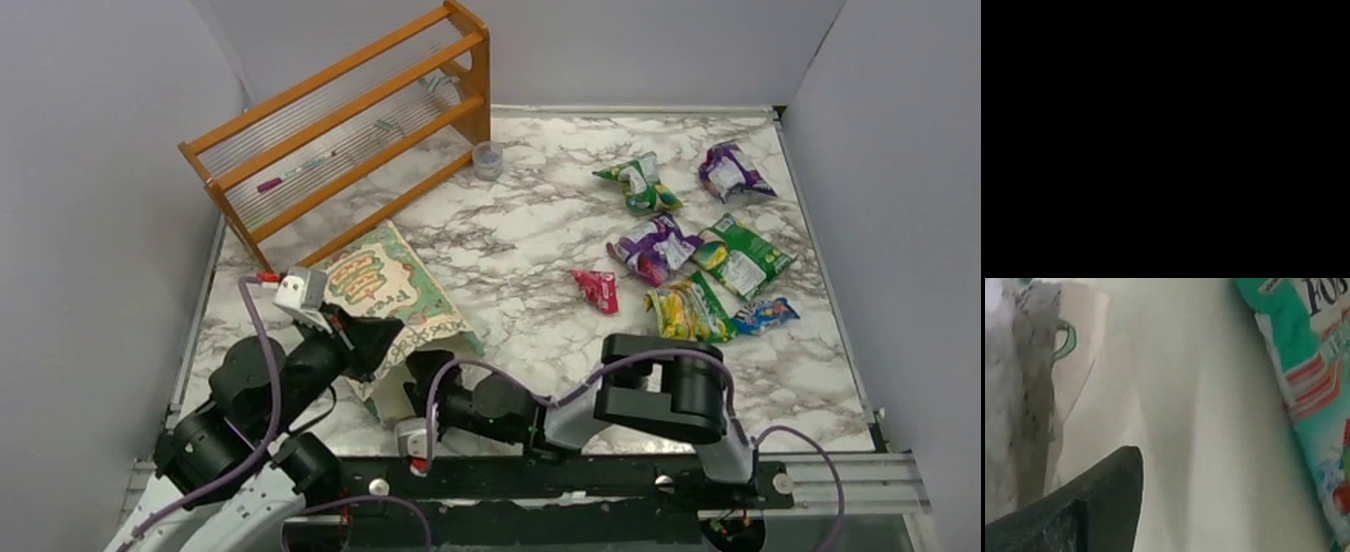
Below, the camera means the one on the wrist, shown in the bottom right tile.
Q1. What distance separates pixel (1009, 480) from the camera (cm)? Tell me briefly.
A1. It's about 17.5 cm away.

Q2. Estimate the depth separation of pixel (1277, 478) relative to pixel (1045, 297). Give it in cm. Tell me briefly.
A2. Close to 7.4 cm.

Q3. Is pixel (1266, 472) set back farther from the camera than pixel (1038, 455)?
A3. yes

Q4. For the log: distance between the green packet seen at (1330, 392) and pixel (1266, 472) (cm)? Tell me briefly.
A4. roughly 5.0 cm

